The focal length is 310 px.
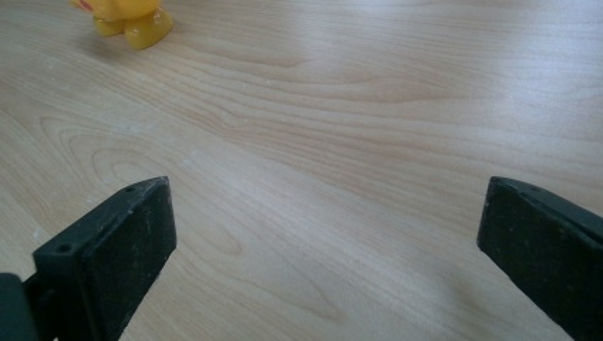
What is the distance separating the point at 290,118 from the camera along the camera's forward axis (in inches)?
7.00

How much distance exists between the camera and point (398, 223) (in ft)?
0.415

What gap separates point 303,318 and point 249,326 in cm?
2.0

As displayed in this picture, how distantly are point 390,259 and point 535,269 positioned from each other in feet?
0.168

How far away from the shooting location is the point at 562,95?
0.154 meters

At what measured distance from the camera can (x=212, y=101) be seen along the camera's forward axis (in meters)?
0.202

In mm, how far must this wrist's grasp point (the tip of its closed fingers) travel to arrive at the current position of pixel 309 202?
30

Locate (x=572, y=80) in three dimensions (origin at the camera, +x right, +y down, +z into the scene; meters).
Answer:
(0.140, -0.047, 0.159)

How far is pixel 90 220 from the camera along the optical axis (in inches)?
2.56

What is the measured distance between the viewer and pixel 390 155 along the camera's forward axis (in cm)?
14.9

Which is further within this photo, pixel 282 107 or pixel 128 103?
pixel 128 103

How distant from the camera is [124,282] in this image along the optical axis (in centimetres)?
6.7

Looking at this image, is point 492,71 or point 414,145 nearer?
point 414,145

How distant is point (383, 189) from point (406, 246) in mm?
28

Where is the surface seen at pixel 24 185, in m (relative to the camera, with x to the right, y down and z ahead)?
(-0.164, 0.009, 0.182)

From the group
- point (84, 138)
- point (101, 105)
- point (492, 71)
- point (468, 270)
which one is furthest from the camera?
point (101, 105)

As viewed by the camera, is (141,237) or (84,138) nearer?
(141,237)

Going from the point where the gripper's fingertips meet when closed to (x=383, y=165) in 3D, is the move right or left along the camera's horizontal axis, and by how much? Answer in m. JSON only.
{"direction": "right", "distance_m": 0.030}

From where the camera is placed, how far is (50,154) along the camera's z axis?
0.645 ft

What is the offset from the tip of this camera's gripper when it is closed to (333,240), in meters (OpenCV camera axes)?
(0.005, 0.022, 0.014)

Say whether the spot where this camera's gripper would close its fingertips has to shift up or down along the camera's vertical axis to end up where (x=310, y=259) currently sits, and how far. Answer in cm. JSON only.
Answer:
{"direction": "down", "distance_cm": 2.9}

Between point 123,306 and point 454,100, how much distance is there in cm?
17.0

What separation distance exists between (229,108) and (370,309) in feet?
0.460

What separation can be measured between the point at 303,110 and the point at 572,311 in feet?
0.473

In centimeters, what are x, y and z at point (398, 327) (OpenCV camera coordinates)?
(3.3, 5.3, 10.3)

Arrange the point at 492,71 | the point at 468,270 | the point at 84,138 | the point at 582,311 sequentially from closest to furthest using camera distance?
the point at 582,311, the point at 468,270, the point at 492,71, the point at 84,138

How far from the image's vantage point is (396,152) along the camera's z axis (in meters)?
0.150
